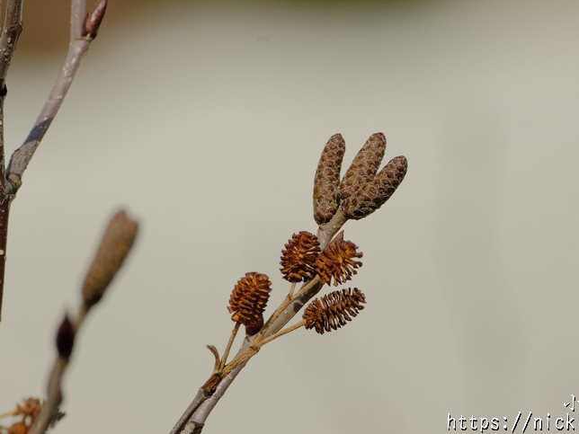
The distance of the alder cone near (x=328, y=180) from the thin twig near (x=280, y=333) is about 45 mm.
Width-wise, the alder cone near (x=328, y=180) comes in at 6 mm.
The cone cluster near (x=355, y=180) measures 24 mm across.
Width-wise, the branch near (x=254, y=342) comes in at 3 mm.
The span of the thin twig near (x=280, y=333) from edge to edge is 1 mm.
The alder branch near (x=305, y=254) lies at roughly 225 mm from the camera.
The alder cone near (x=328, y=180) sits 242 mm from the camera.
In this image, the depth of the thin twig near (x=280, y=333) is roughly 212 mm.
